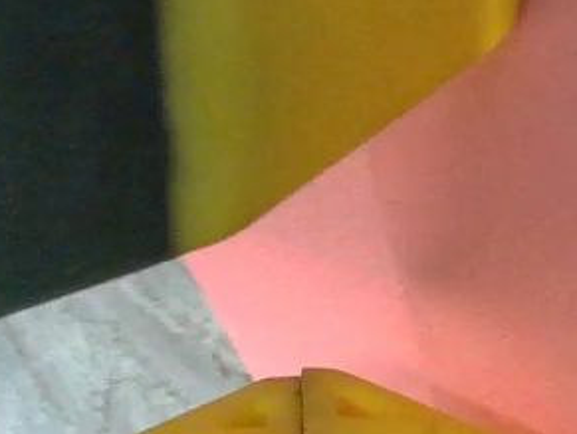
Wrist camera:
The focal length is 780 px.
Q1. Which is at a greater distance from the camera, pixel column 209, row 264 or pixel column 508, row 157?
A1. Pixel column 209, row 264 is further.

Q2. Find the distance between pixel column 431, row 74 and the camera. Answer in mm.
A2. The depth is 66mm.

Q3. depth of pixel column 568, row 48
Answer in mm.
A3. 74mm, roughly.

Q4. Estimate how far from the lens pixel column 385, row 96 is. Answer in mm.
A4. Looks like 62mm.

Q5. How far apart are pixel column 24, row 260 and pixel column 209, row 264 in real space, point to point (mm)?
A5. Estimated: 72mm.

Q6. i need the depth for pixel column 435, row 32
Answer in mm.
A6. 64mm, roughly.

